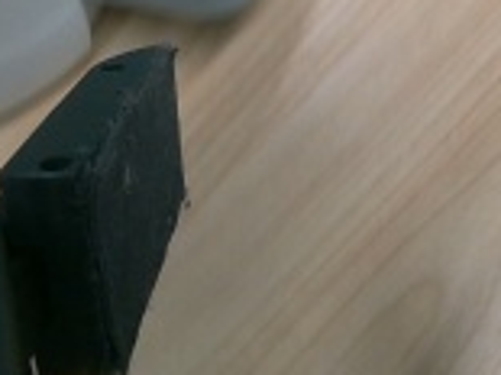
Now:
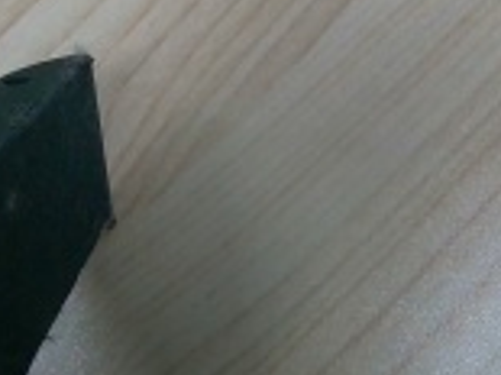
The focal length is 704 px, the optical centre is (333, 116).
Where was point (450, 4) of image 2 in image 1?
[302, 173]
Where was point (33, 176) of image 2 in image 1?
on the gripper
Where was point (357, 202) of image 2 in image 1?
[227, 332]
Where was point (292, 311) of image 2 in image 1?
out of view
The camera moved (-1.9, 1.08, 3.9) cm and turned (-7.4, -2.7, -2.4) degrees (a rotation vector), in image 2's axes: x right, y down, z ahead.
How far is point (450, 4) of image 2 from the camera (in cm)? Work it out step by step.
Same point in image 1: (302, 173)
Lens distortion: small
Corrected for the turn = (302, 173) rotated by (7.4, 2.7, 2.4) degrees = (335, 81)
Shift in x = 335 - 450 = -115 px
Pixels from centre = 335 - 333 = 2 px
Depth = (focal length × move right - pixels from centre × move ahead) / shift = (704 × (-1.9) - 2 × 3.9) / (-115) = (-1337.6 - 7.8) / (-115) = -1345.4 / (-115) = 11.7 cm
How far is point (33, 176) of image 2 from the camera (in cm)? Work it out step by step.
Same point in image 1: it moves with the camera, so can't triangulate
Depth by eye ≈ 7.6 cm
